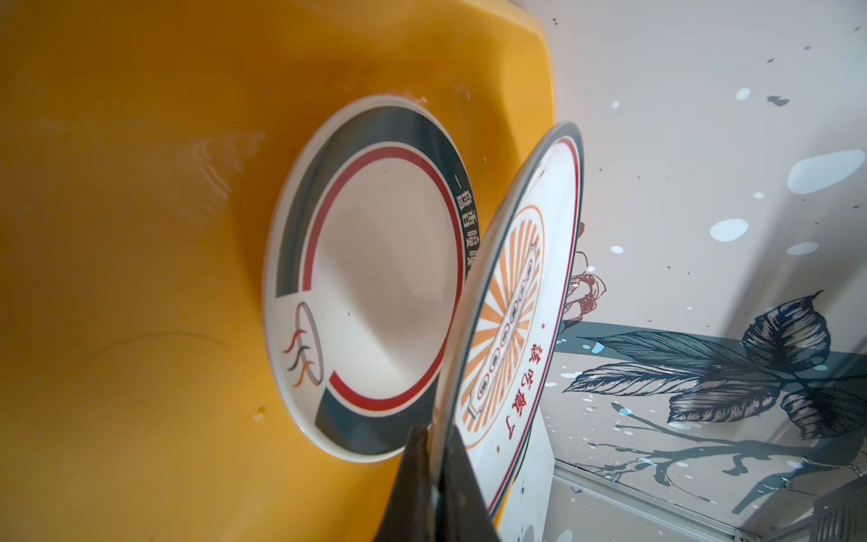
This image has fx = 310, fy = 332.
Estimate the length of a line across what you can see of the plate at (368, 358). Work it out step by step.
Actual span: about 15.8 cm
Edges: (317, 444), (411, 102)
Span in pixels = sqrt((411 - 317)^2 + (444 - 102)^2) = 355 px
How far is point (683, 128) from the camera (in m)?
0.216
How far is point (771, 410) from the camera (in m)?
0.393
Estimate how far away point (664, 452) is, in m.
0.586
